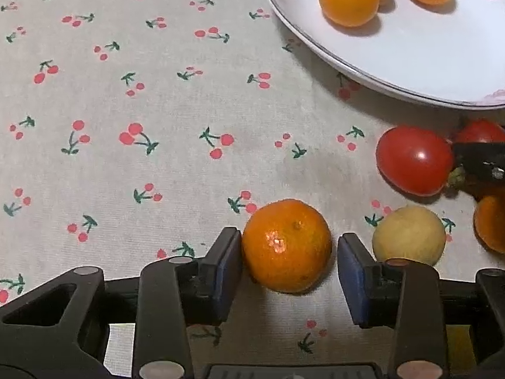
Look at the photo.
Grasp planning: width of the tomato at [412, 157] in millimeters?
36mm
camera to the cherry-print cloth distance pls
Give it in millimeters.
204mm
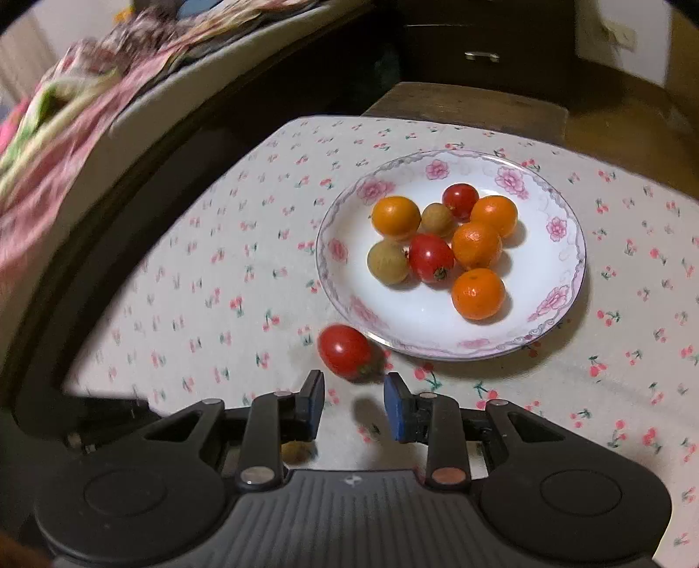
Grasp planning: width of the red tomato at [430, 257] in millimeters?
30mm
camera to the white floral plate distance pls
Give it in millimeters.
210mm
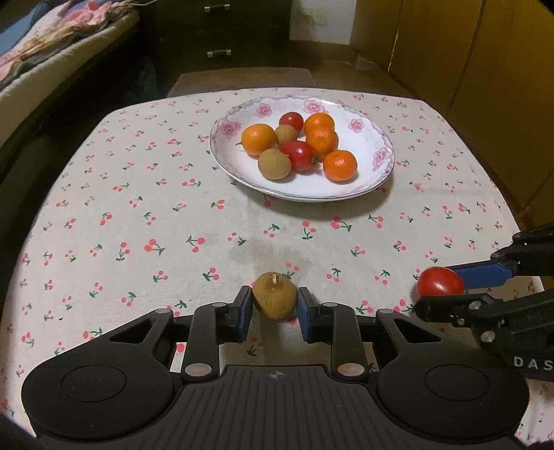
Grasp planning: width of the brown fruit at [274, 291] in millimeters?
29mm
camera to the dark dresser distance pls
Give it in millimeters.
732mm
